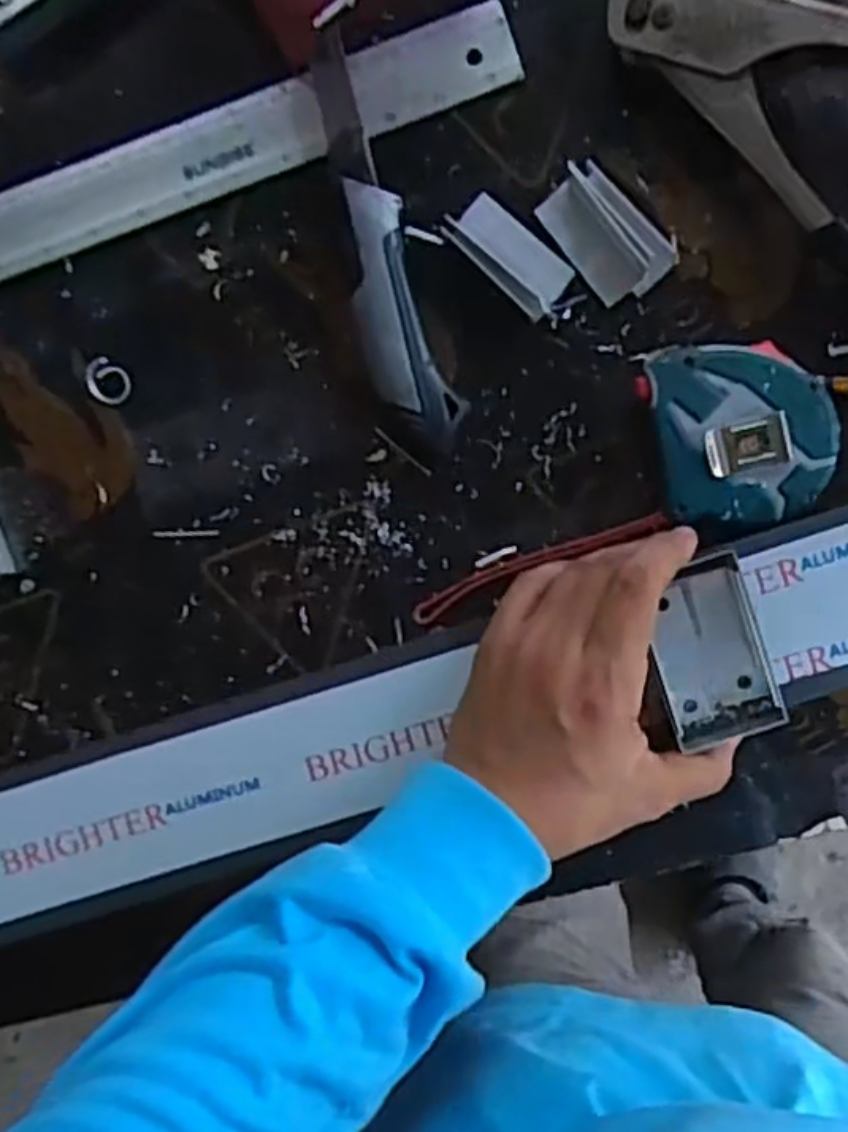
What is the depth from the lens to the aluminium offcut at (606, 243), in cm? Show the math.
Opposite edges: (556, 188), (652, 288)
Real span parallel to the image plane ≈ 6.5 cm
Apparent span = √((652 - 556)² + (288 - 188)²) = 139 px
Focal length ≈ 970 px
Depth = focal length × real span / apparent span = 970 × 6.5 / 139 = 45.4 cm
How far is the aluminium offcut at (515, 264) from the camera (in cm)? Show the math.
Opposite edges: (447, 214), (552, 315)
Real span parallel to the image plane ≈ 6.8 cm
Apparent span = √((552 - 447)² + (315 - 214)²) = 146 px
Depth = focal length × real span / apparent span = 970 × 6.8 / 146 = 45.2 cm
